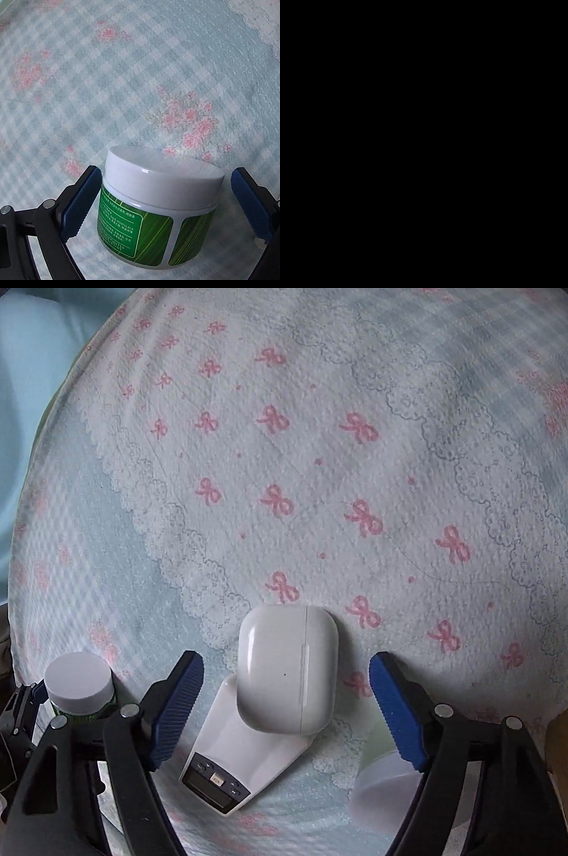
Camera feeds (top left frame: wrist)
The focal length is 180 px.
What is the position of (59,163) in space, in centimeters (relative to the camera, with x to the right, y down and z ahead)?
(-6.8, 2.1, 13.5)

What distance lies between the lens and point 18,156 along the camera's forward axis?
14.1 centimetres

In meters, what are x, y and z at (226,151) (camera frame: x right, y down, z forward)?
(0.063, 0.010, 0.119)

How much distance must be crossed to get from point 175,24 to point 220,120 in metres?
0.085

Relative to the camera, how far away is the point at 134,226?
0.239 ft

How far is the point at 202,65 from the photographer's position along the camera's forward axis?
0.383 ft

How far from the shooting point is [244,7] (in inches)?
4.18

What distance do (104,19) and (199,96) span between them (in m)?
0.105

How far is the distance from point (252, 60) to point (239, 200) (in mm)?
110

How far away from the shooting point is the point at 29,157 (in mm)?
139

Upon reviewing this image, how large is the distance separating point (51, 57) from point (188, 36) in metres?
0.121

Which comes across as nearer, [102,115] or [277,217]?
[277,217]

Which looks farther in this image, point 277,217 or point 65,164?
point 65,164

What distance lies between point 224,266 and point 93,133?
174 mm

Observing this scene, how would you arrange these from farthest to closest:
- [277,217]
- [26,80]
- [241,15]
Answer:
1. [26,80]
2. [241,15]
3. [277,217]

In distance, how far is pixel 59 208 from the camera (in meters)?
0.075

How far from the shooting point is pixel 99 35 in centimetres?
12.4

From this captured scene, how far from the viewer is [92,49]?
0.126 metres

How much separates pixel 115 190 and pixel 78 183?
1.16 inches

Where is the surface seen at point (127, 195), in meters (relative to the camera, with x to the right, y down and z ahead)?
(-0.006, 0.025, 0.075)

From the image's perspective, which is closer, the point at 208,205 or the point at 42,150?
the point at 208,205

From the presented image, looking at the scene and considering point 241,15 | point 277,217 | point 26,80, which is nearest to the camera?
point 277,217

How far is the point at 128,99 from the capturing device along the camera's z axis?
12.5cm
